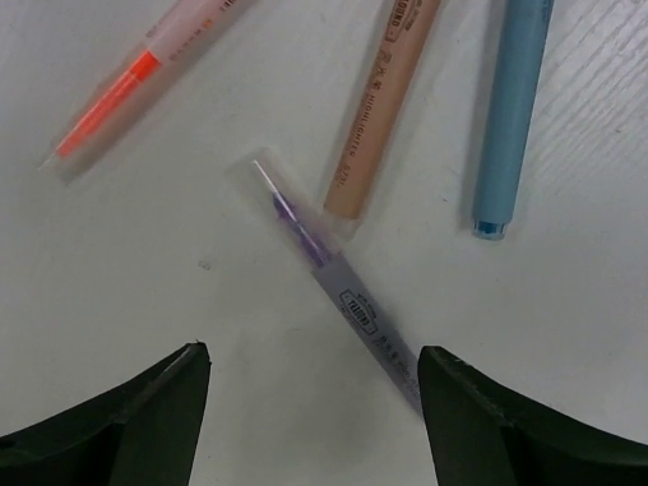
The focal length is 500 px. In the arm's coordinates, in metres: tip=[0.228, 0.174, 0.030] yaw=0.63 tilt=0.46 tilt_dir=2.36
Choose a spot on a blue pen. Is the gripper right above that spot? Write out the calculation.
Blue pen: pixel (528, 9)
Where the gripper would land: (317, 318)
Error right in the image ≈ 0.054 m
Error up in the image ≈ 0.091 m
Image right, in the arm's axes = (cos(yaw), sin(yaw)) = (cos(0.63), sin(0.63)) = (0.808, 0.589)
Image up, in the arm's axes = (-sin(yaw), cos(yaw)) = (-0.589, 0.808)
Move = error right × image right + error up × image up = 0.054 × (0.808, 0.589) + 0.091 × (-0.589, 0.808) = (-0.010, 0.105) m
Goal = tip + move = (0.228, 0.174) + (-0.010, 0.105) = (0.218, 0.279) m
Length of the move = √((-0.010)² + 0.105²) = 0.105 m
Lined up (within 0.02 m)? 0.105 ≥ 0.02, so no
